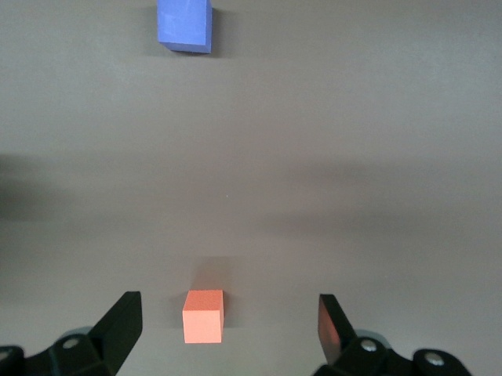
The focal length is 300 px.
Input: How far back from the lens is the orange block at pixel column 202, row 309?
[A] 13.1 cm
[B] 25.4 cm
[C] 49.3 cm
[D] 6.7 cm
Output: C
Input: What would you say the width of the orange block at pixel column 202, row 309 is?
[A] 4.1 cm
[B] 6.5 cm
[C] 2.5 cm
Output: B
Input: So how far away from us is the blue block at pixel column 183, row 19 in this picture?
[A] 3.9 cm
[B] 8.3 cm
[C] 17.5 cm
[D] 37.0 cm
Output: D
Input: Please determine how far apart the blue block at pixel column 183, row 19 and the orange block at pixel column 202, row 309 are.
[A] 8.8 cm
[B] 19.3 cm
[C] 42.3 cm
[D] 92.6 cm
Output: C
